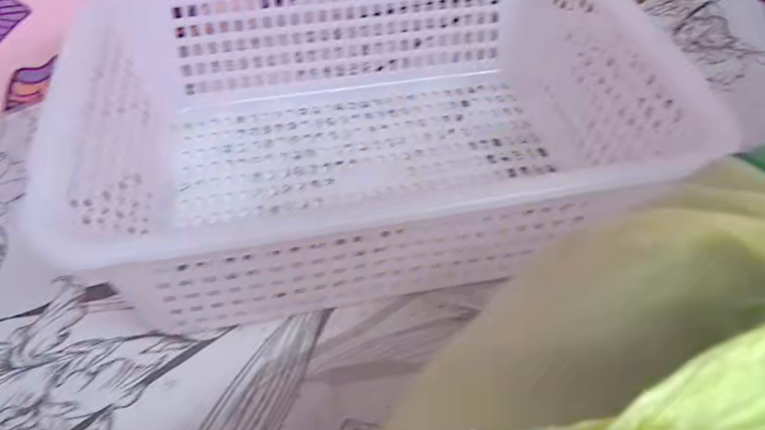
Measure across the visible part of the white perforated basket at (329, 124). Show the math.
True size: about 35.5 cm
Edges: (29, 163), (703, 82)
Apparent size = sqrt((703 - 29)^2 + (163 - 82)^2) = 679 px
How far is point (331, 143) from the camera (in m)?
0.498
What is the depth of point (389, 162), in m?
0.484
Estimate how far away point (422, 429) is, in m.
0.182
